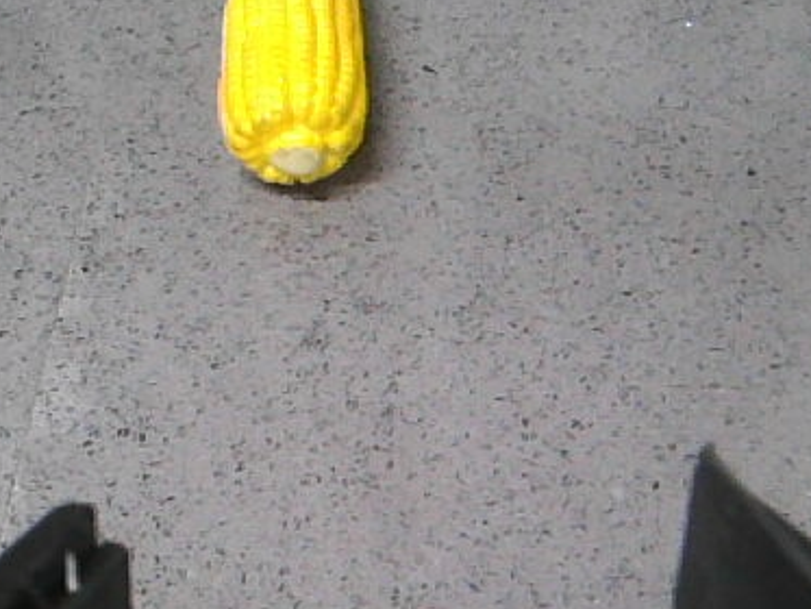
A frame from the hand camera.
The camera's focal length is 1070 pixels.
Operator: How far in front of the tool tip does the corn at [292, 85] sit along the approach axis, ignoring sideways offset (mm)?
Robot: 258 mm
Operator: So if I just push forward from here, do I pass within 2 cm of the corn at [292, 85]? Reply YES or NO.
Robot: NO
